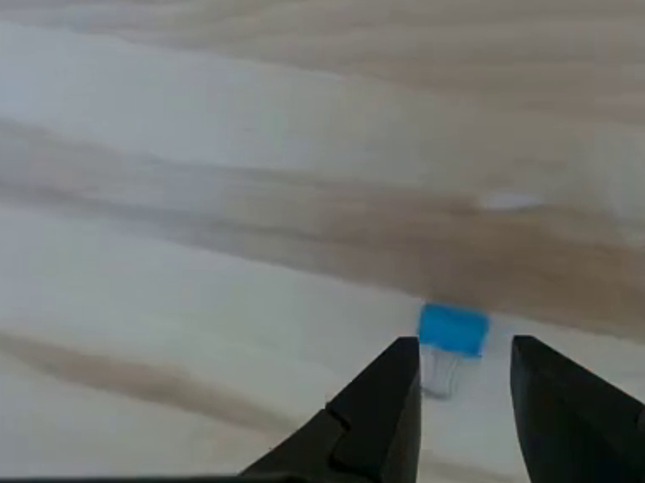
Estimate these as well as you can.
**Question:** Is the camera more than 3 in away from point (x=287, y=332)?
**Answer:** yes

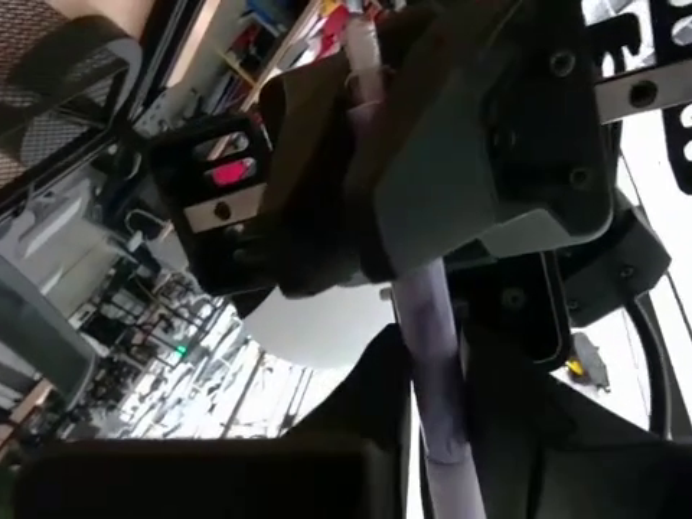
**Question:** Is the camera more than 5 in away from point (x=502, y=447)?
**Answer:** no

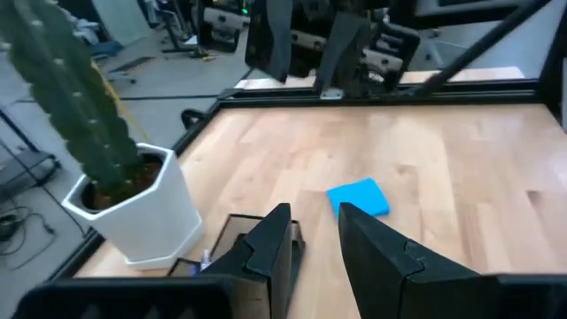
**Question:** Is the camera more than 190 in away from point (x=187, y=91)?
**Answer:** no

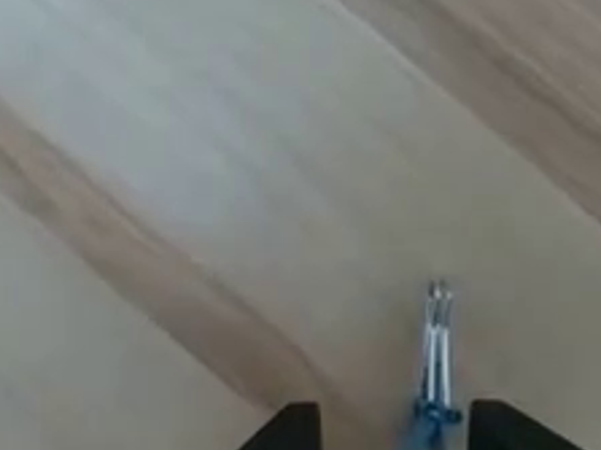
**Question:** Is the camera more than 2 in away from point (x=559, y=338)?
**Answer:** yes

